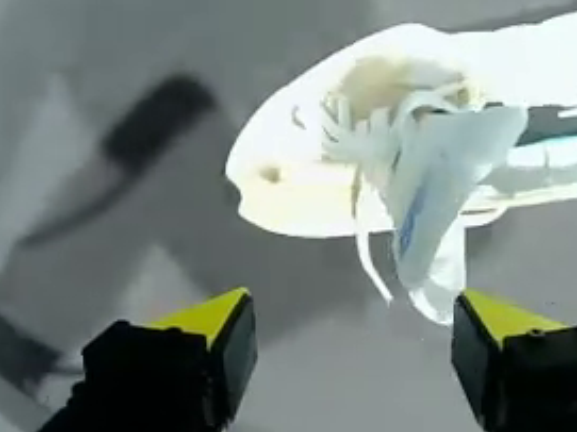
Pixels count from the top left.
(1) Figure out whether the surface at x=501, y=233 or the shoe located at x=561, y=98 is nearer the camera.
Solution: The shoe located at x=561, y=98.
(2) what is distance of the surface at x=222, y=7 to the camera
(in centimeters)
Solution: 27 centimeters.
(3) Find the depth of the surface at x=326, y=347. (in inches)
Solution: 13 inches.
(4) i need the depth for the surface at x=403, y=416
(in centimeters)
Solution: 34 centimeters.
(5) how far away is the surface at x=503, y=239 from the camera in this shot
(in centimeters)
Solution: 28 centimeters.
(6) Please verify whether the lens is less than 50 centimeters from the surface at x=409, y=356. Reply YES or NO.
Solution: YES.
